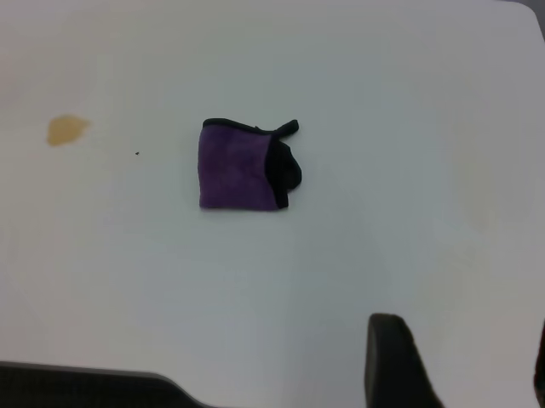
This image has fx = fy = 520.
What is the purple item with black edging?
It's a small folded piece of fabric, possibly a cloth or a little pouch.
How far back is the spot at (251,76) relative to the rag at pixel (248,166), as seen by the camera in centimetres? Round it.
10
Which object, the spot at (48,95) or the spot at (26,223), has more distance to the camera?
spot at (48,95)
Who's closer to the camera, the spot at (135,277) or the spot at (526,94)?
spot at (135,277)
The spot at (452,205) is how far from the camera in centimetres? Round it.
57
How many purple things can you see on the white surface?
Just one
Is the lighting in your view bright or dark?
Fairly bright
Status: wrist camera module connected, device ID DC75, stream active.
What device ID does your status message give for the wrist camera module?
The wrist camera module's device ID is DC75.
